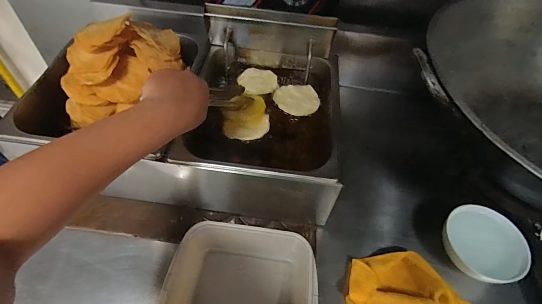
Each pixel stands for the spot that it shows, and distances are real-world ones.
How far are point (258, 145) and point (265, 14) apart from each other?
24.5cm

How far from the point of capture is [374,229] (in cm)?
76.0

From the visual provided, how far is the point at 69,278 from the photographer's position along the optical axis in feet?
1.641

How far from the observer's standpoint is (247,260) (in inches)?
20.43

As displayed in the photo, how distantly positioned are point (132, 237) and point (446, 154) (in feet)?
2.109

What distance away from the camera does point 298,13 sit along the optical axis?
0.575 meters

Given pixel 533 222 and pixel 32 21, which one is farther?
pixel 32 21

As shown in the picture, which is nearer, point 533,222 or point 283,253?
point 283,253

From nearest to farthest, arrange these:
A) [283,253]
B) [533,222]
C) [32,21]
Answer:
[283,253], [533,222], [32,21]

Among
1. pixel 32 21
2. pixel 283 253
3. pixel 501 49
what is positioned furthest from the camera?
pixel 32 21

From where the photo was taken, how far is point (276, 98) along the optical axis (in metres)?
0.609

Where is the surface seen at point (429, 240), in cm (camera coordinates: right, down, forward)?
(33.9, 19.0, 65.9)

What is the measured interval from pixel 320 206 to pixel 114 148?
0.390m

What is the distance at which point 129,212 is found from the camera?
556mm

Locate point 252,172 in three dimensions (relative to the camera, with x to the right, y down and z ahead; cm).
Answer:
(-2.7, 3.2, 46.3)

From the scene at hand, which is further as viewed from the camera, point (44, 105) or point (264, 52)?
point (264, 52)

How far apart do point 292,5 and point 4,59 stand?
106.3cm

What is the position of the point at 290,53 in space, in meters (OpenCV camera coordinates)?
(0.043, -0.215, 0.675)

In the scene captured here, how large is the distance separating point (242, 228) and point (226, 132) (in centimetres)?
17.3

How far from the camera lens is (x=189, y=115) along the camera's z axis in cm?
36.4

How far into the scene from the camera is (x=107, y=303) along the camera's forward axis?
1.565 feet

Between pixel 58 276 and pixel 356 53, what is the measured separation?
30.42 inches

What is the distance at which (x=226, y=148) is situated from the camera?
22.51 inches
